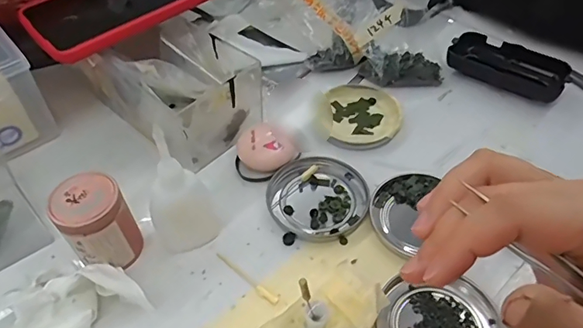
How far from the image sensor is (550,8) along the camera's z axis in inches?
20.03

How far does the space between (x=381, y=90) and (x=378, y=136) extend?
0.062 m

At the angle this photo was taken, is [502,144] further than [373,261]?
Yes

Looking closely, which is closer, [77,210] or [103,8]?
[77,210]

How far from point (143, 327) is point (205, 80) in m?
0.228

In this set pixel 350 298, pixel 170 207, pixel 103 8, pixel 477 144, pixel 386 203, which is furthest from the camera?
pixel 103 8

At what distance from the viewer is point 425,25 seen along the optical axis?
1.846ft

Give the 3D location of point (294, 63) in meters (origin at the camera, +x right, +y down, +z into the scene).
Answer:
(0.004, -0.106, 0.484)

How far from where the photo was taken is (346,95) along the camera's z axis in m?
0.453

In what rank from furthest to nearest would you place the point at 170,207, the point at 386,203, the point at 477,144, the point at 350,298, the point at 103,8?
the point at 103,8, the point at 477,144, the point at 386,203, the point at 170,207, the point at 350,298

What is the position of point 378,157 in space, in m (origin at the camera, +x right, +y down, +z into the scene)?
(0.075, -0.006, 0.400)

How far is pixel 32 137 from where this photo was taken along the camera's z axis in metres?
0.410

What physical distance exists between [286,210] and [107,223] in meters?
0.133

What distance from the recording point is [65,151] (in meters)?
0.427

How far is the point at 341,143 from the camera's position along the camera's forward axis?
16.14 inches

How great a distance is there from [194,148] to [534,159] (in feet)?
0.966

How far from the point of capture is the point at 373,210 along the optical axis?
0.366 meters

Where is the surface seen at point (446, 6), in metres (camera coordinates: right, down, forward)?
(0.190, -0.194, 0.569)

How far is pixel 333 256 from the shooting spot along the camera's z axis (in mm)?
338

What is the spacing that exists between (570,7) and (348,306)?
0.429 metres

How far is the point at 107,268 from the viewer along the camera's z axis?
311 mm

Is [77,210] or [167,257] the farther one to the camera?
[167,257]

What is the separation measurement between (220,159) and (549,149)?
11.44 inches
